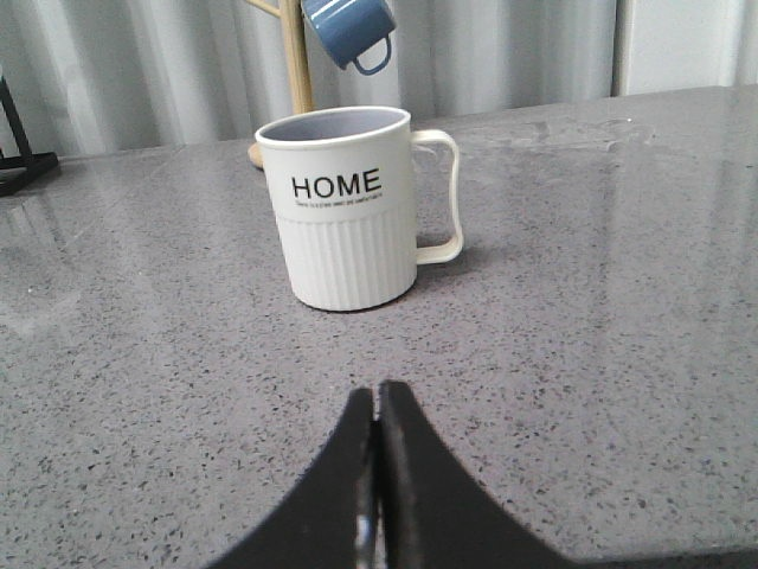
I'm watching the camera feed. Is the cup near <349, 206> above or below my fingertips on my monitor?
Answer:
above
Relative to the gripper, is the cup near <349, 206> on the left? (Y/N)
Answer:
Y
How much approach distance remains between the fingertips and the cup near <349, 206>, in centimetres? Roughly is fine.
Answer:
18
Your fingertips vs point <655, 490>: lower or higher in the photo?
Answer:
higher
